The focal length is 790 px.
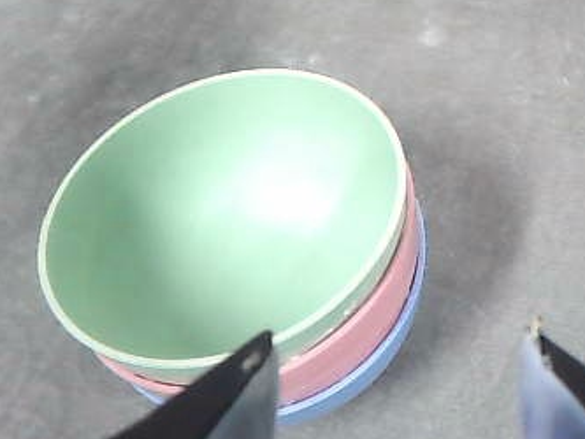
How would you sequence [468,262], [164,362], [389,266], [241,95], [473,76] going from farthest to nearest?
[473,76], [468,262], [241,95], [389,266], [164,362]

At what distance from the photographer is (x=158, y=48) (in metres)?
0.535

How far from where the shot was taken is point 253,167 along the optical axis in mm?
394

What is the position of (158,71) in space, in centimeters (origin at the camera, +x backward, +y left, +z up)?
(-52.5, 8.5, 9.6)

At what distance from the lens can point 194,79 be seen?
514 millimetres

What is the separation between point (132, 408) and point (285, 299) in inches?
3.70

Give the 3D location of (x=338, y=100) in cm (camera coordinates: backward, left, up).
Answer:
(-34.8, -2.0, 5.2)

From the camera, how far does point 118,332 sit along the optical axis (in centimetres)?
33.0

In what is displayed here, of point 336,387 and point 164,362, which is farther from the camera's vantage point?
point 336,387

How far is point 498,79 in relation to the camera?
0.458m

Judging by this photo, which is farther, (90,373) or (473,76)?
(473,76)

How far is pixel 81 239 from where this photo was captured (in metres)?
0.343

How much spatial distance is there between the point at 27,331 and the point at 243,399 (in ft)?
1.206

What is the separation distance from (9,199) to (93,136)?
0.198ft

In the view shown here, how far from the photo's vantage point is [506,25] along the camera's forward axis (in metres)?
0.478

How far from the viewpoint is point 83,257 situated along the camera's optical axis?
340 millimetres

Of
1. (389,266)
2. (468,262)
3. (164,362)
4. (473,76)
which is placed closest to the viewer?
(164,362)

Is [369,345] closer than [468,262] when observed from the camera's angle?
Yes

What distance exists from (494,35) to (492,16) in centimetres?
1.6

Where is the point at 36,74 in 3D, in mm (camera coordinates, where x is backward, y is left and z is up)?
(-548, 166, 96)

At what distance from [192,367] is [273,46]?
0.287 meters

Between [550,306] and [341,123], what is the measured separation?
0.453 ft

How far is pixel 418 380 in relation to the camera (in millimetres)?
379
